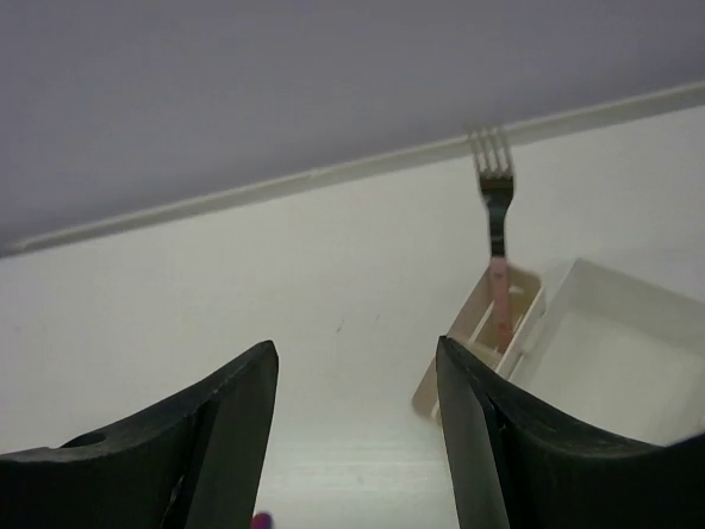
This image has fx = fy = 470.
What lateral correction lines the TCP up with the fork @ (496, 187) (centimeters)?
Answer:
Best guess: 8.3 centimeters to the right.
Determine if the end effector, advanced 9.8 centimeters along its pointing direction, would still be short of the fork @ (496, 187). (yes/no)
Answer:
yes
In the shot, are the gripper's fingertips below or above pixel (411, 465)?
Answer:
The gripper's fingertips appear above pixel (411, 465) in the shot.
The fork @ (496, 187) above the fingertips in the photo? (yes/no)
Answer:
Yes.
